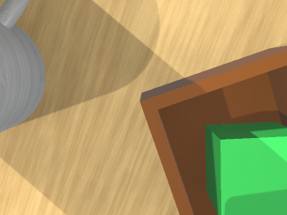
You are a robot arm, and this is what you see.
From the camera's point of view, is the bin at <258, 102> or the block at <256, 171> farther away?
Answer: The bin.
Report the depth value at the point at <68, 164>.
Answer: Around 209 mm.
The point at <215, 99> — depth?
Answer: Around 201 mm.
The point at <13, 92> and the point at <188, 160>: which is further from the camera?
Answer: The point at <188, 160>.
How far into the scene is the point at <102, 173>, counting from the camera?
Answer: Around 210 mm.
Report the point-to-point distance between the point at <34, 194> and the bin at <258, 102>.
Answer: Around 151 mm.
